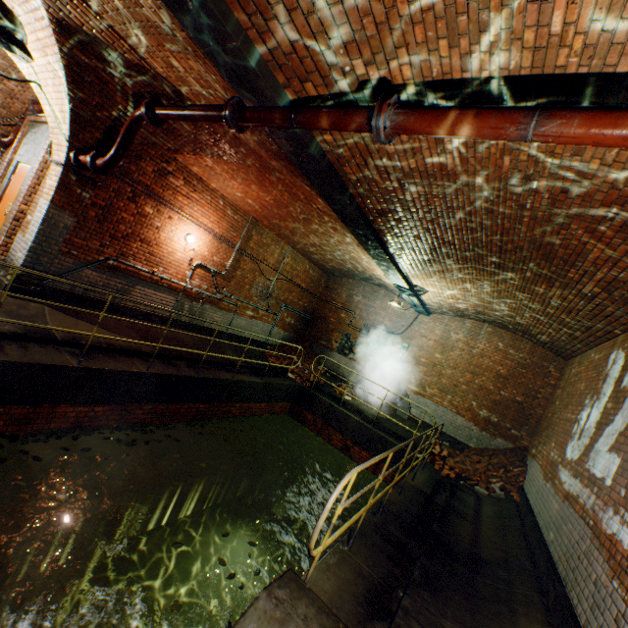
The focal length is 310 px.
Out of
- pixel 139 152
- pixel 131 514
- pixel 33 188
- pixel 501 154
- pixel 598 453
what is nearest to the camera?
pixel 501 154

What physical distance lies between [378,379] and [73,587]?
9891 mm

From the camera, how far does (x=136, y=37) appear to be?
420 cm

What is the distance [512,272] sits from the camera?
6047 mm

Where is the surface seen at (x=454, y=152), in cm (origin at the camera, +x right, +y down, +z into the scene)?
(161, -185, 360)

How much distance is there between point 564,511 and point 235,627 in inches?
199

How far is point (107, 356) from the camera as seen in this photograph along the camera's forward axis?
611 cm

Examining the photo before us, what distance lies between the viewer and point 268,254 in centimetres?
1105

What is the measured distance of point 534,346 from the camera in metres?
10.3

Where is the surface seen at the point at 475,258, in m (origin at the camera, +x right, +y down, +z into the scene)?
(3.17, -1.09, 6.17)

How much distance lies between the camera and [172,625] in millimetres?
6883

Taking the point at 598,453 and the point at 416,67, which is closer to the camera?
the point at 416,67

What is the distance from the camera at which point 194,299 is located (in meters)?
9.30

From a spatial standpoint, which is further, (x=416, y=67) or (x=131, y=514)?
(x=131, y=514)

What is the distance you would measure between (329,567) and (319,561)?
116 millimetres

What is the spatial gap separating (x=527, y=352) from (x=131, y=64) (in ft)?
40.5

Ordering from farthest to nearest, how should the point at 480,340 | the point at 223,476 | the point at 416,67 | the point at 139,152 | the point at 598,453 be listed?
1. the point at 480,340
2. the point at 223,476
3. the point at 139,152
4. the point at 598,453
5. the point at 416,67

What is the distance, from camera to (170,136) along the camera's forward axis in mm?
6094

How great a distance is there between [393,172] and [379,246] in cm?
236

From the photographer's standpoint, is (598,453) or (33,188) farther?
(33,188)

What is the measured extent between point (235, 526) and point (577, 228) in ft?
37.8

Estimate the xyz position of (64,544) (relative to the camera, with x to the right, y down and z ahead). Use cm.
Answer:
(-495, 456, 623)

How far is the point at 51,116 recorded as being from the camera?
5809 mm
